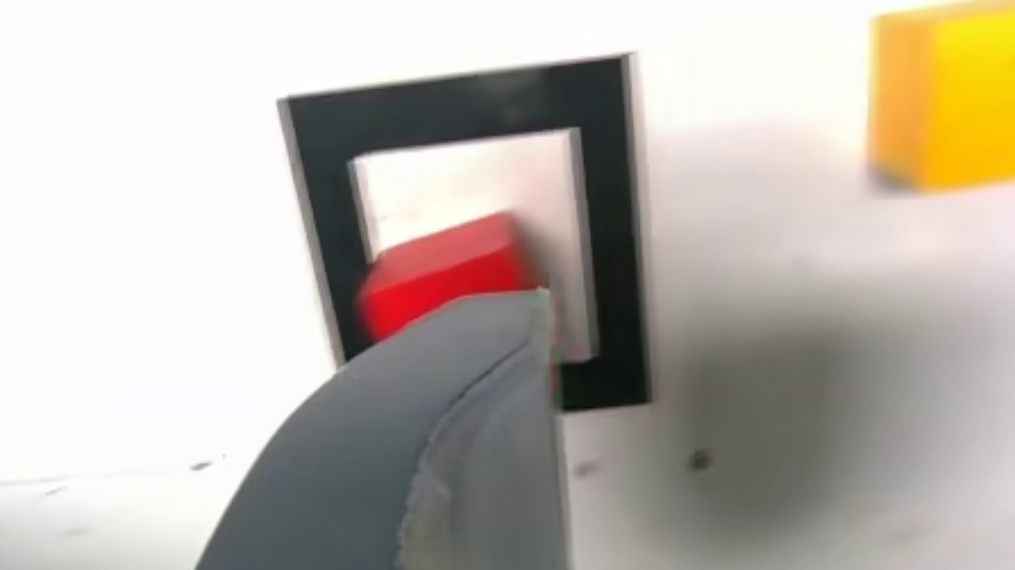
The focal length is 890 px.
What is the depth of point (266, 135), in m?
0.247
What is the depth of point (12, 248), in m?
0.259
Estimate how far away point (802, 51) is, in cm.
24.0
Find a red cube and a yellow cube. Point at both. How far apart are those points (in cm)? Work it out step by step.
Red cube: pixel (475, 257), depth ≈ 22.3 cm
Yellow cube: pixel (986, 80), depth ≈ 20.5 cm
Gap across the image ≈ 12.7 cm
Depth gap = 22.3 - 20.5 = 1.8 cm
Straight-line distance = √(gap across the image² + depth gap²) = √(12.7² + 1.8²) = 12.8 cm
